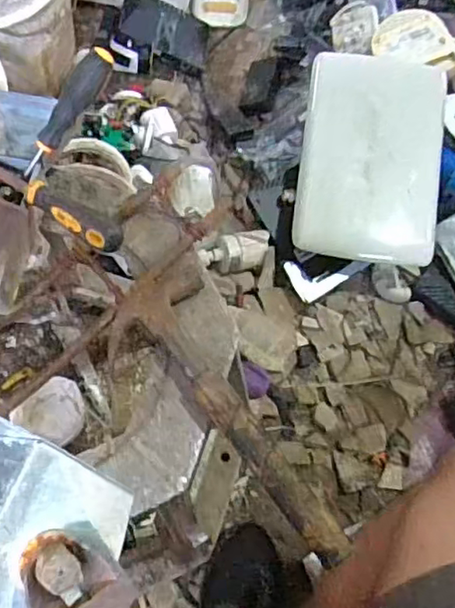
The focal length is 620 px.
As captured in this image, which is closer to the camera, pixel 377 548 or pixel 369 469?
pixel 377 548

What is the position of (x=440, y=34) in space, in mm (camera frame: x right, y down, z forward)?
(346, -438, 1041)

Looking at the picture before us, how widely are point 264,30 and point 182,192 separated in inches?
18.90

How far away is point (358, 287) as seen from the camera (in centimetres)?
104.5

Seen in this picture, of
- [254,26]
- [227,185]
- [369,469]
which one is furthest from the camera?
[254,26]

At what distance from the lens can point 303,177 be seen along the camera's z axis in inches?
38.75

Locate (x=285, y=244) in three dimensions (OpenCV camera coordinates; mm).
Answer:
(93, -97, 1014)

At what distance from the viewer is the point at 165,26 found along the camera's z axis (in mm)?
1204

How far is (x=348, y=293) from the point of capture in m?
1.036

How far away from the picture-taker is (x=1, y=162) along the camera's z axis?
0.616 m

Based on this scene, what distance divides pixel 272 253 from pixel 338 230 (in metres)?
0.110

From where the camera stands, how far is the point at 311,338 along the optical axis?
1.008m

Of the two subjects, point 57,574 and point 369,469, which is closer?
point 57,574

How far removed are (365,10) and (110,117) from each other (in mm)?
505

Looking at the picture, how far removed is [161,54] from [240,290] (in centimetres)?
51.3

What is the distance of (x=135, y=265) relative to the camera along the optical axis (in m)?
0.643

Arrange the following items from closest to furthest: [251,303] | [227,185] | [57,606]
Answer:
1. [57,606]
2. [251,303]
3. [227,185]

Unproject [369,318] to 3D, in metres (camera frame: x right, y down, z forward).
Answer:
(0.232, 0.024, 1.033)

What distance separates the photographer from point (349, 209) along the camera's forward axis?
986mm

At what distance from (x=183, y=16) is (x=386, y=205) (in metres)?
0.578

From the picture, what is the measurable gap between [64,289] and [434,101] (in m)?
0.661

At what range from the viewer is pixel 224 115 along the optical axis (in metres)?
1.195
